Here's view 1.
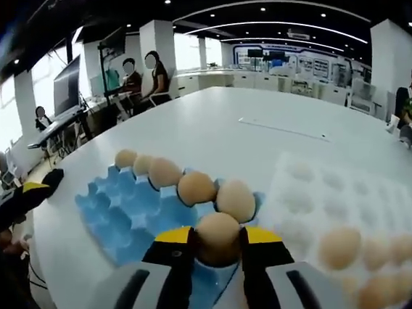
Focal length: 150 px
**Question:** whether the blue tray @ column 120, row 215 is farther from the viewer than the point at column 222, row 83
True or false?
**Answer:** false

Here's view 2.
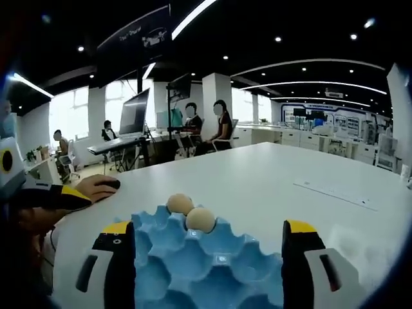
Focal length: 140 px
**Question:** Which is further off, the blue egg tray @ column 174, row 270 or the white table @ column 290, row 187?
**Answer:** white table

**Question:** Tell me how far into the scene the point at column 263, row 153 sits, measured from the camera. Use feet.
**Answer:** 2.2

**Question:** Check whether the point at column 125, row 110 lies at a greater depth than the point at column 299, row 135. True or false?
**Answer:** false

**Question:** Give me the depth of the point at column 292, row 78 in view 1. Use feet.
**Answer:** 7.0

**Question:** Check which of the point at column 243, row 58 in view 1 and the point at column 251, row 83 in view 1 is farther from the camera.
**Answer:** point at column 243, row 58 in view 1

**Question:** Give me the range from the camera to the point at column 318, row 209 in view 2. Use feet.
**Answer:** 0.7

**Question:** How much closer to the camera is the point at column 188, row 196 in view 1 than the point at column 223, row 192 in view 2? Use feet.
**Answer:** 0.6

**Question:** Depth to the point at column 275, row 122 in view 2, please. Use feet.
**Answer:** 19.5

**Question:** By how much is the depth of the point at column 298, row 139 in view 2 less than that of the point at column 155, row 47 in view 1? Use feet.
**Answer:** 4.1

